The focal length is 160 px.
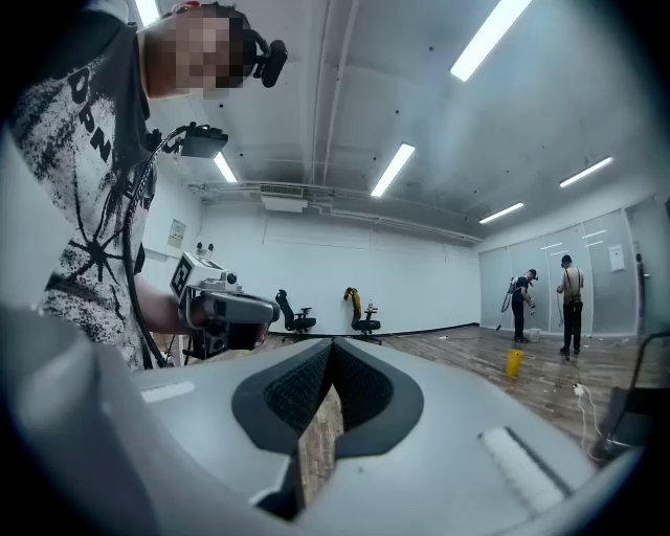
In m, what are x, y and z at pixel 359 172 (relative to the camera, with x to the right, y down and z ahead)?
(0.542, -2.001, 3.199)

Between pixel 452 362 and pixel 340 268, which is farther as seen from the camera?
pixel 340 268

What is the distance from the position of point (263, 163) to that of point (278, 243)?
178.3cm

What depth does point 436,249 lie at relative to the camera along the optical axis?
4266 mm

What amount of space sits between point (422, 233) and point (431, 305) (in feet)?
6.804

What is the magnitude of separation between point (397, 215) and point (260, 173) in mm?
3499

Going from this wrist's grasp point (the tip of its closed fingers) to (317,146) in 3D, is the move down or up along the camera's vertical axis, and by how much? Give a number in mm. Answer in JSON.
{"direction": "up", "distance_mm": 2147}

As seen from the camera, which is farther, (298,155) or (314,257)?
(314,257)

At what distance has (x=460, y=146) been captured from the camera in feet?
6.996

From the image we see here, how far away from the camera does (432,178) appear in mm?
3168

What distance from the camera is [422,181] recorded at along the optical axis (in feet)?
10.975

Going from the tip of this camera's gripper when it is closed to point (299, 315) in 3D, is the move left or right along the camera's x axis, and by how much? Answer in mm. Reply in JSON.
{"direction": "left", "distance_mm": 685}

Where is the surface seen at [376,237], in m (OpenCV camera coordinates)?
(1.076, -0.666, 4.020)

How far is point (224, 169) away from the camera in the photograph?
6.607ft

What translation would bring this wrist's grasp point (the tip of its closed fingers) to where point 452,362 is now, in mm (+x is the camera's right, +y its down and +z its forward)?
(1892, 1554, 1828)

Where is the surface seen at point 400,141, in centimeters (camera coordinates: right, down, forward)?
(118.5, -219.3, 233.8)

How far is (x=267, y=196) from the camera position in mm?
2967

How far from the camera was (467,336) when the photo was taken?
3.067 m

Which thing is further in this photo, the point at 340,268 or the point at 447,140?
the point at 340,268

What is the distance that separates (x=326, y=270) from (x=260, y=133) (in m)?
3.036

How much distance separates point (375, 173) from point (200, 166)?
386.2 centimetres

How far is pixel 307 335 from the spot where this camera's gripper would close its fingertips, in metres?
3.672

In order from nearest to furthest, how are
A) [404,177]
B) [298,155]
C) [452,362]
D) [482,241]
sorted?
[452,362] → [298,155] → [404,177] → [482,241]

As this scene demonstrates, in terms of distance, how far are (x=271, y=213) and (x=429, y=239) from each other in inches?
176.46

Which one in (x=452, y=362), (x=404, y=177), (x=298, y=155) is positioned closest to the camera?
(x=452, y=362)

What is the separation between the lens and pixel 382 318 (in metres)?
3.708

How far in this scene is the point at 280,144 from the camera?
2.344 metres
